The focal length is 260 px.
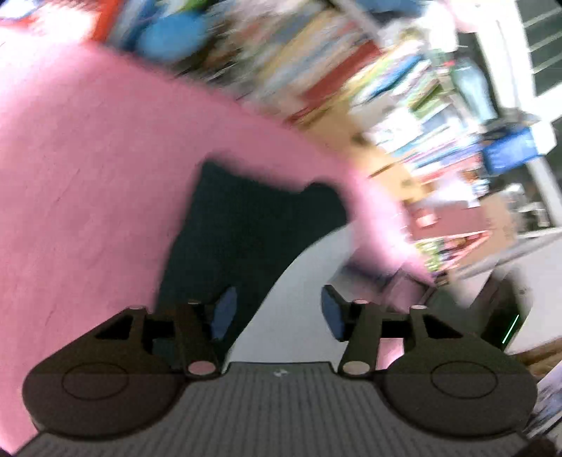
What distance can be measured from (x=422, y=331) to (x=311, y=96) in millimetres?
426

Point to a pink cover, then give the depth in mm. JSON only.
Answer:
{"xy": [87, 175], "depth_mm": 190}

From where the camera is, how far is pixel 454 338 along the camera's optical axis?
0.07m

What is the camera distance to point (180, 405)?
0.05m

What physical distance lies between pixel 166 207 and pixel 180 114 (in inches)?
4.91

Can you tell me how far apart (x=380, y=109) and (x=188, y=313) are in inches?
19.53

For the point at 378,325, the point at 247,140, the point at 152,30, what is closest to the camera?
the point at 378,325

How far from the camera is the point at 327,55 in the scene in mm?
356

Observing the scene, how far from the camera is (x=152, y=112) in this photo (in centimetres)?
25.5

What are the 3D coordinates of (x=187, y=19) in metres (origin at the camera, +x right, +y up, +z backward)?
(-0.103, 0.243, -0.218)

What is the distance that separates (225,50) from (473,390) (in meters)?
0.43

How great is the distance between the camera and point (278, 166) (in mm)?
359

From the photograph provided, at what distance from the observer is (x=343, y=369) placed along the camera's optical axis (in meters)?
0.06

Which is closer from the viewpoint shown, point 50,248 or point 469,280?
point 50,248

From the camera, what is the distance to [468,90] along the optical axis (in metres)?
0.41

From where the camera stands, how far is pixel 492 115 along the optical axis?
459 mm

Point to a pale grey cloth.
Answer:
(299, 281)

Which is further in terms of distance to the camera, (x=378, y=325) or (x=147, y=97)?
(x=147, y=97)

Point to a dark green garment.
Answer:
(245, 218)

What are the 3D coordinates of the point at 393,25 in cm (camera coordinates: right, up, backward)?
(17.4, 31.4, -28.6)
